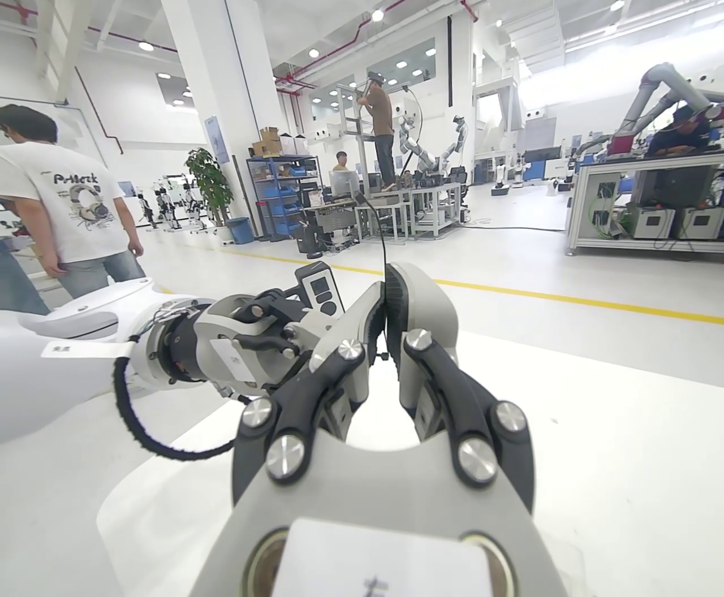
Tell me whether pixel <341, 295> is closer to the camera than pixel <394, 40>.
(a) Yes
(b) No
(a)
What distance is pixel <468, 112> from the camera at?
(a) 3.49 m
(b) 8.59 m
(c) 5.48 m
(c)
Could you figure out which of pixel <665, 568> and pixel <232, 268> is farther away?
(a) pixel <665, 568>
(b) pixel <232, 268>
(b)
Measured from the camera, is pixel <545, 419> farther than pixel <441, 124>?
(a) No
(b) Yes
(a)
How much is the distance from pixel <441, 124> to pixel <665, 568>?
(a) 3.81 m
(b) 17.64 m
(c) 6.35 m
(d) 10.58 m
(c)
